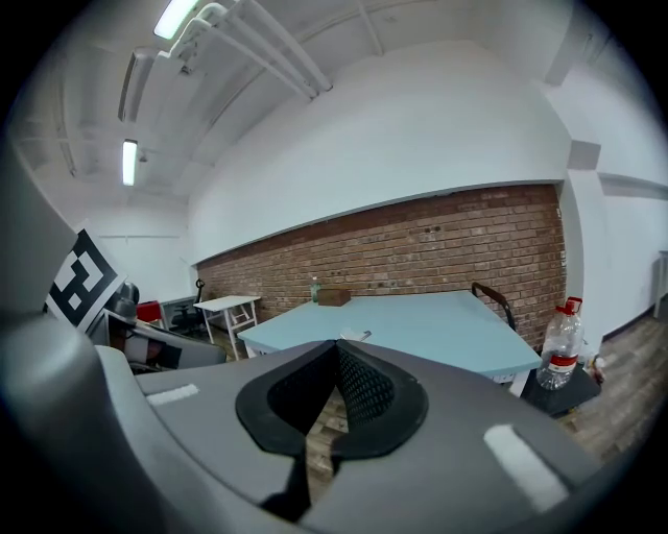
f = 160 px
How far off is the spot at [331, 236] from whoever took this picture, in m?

approx. 1.318 m

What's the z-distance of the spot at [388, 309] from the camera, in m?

approx. 0.842 m

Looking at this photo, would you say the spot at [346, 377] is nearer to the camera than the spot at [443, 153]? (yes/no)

yes

